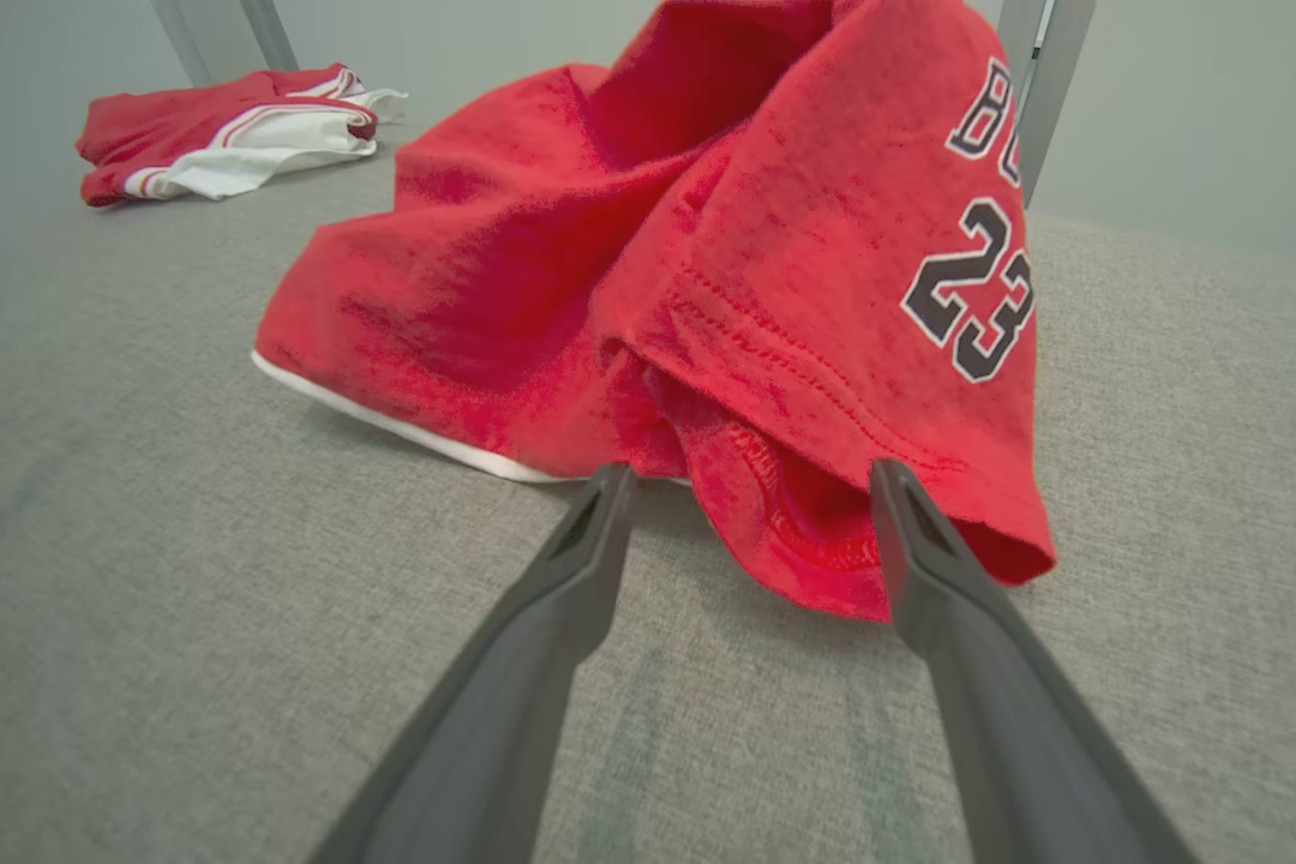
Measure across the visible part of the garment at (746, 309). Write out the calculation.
Real size ≈ 21.2 cm
Opposite edges: (268, 309), (1032, 309)
Size in pixels = 1032 − 268 = 764 px
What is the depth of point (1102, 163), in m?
0.55
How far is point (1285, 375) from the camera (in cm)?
21.1
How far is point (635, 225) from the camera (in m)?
0.15
